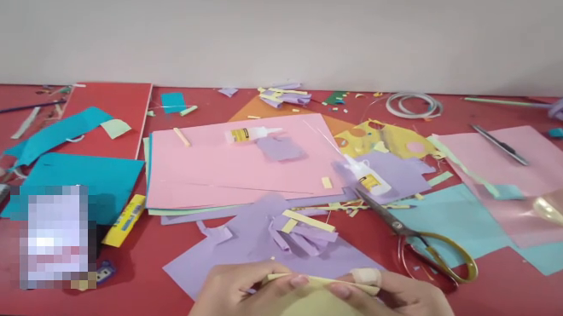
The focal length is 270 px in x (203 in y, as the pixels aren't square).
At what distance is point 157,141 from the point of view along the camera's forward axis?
1.518ft

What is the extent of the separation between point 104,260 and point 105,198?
121 millimetres

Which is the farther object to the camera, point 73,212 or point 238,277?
point 73,212

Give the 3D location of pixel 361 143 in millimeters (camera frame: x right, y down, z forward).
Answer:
(141, -33, 508)

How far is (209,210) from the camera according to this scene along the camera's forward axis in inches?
14.81

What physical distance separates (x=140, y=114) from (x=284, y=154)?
29.4 centimetres

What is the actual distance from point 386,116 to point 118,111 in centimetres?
51.5

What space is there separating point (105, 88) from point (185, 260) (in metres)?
0.481

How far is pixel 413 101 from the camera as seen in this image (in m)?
0.601

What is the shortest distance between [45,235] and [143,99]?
0.369 meters

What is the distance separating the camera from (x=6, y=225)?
1.084ft

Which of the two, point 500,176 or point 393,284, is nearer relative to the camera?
point 393,284

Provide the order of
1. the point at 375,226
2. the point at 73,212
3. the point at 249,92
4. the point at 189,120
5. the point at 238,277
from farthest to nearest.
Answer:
the point at 249,92, the point at 189,120, the point at 375,226, the point at 73,212, the point at 238,277

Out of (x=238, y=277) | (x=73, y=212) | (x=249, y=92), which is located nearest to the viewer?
(x=238, y=277)

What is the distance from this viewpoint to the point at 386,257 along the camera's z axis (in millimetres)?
362

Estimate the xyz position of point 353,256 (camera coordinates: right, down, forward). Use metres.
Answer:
(0.096, 0.177, 0.358)

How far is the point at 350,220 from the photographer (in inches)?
15.69

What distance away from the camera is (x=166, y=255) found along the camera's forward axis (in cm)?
33.0

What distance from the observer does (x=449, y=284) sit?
1.142 ft

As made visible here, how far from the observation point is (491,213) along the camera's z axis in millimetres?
439

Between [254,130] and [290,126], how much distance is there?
0.073 m

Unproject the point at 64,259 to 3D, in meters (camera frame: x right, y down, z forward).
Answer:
(-0.269, 0.167, 0.288)

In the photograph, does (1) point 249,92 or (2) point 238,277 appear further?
(1) point 249,92
